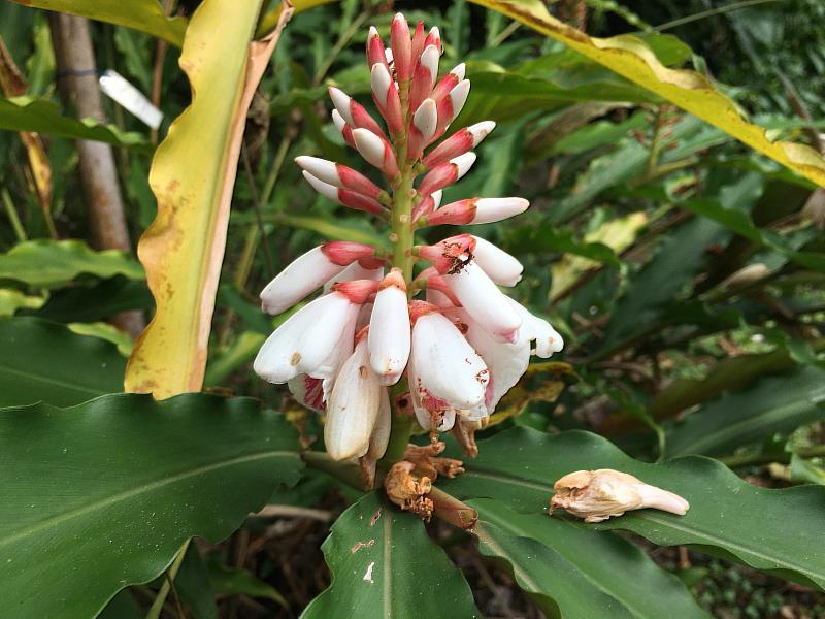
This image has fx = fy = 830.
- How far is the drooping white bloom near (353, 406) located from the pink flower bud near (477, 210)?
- Just about 8.5 cm.
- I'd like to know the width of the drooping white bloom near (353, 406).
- It's about 1.8 cm across.
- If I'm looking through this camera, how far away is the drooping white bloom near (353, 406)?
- Maybe 29.1 cm.
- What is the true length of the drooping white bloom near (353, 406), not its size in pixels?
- About 4.3 cm.
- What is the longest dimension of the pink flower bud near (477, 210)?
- I'd say 3.8 cm.
